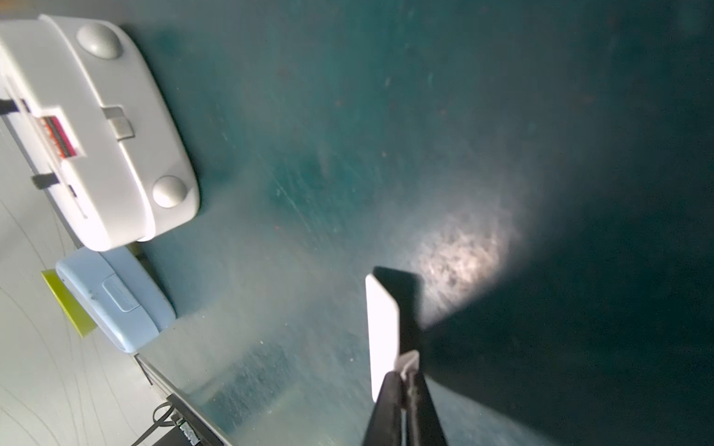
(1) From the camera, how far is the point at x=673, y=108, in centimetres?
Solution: ~4.1 centimetres
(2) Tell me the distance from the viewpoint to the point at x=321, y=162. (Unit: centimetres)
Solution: ~9.7 centimetres
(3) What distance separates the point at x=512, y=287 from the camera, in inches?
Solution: ~2.7 inches
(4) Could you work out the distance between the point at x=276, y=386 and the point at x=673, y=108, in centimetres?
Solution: ~21.7 centimetres
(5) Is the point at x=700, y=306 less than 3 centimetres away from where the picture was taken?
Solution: no
